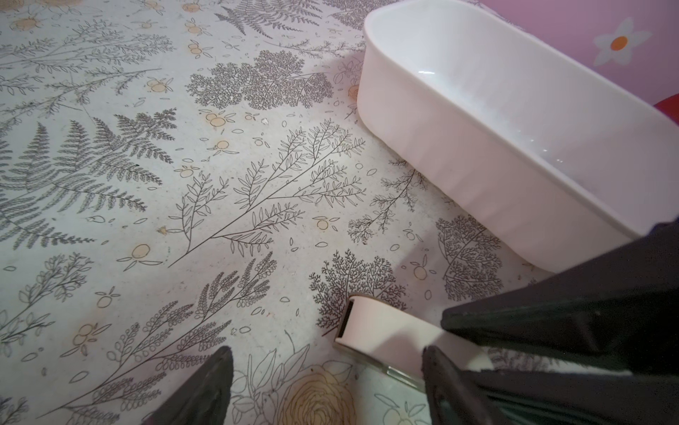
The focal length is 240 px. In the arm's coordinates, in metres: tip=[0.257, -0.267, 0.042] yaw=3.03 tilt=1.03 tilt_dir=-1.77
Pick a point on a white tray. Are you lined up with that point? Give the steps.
White tray: pixel (478, 121)
Going straight down, the gripper lands at: (318, 365)
Gap right in the image ≈ 0.082 m
Gap up in the image ≈ 0.110 m
Image right, in the arm's axes = (cos(yaw), sin(yaw)) = (cos(3.03), sin(3.03)) = (-0.994, 0.111)
Image up, in the arm's axes = (-sin(yaw), cos(yaw)) = (-0.111, -0.994)
Move = gap right × image right + gap up × image up = 0.082 × (-0.994, 0.111) + 0.110 × (-0.111, -0.994) = (-0.094, -0.100) m
Goal = tip + move = (0.257, -0.267) + (-0.094, -0.100) = (0.163, -0.367) m
Distance to move = √((-0.094)² + (-0.100)²) = 0.137 m
Lined up (within 0.02 m)? 0.137 ≥ 0.02, so no
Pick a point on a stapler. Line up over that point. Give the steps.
Stapler: pixel (381, 331)
Going straight down, the gripper lands at: (318, 365)
Gap right in the image ≈ 0.025 m
Gap up in the image ≈ 0.011 m
Image right, in the arm's axes = (cos(yaw), sin(yaw)) = (cos(3.03), sin(3.03)) = (-0.994, 0.111)
Image up, in the arm's axes = (-sin(yaw), cos(yaw)) = (-0.111, -0.994)
Move = gap right × image right + gap up × image up = 0.025 × (-0.994, 0.111) + 0.011 × (-0.111, -0.994) = (-0.026, -0.008) m
Goal = tip + move = (0.257, -0.267) + (-0.026, -0.008) = (0.231, -0.275) m
Distance to move = √((-0.026)² + (-0.008)²) = 0.027 m
Lined up before moving (within 0.02 m)? 0.027 ≥ 0.02, so no
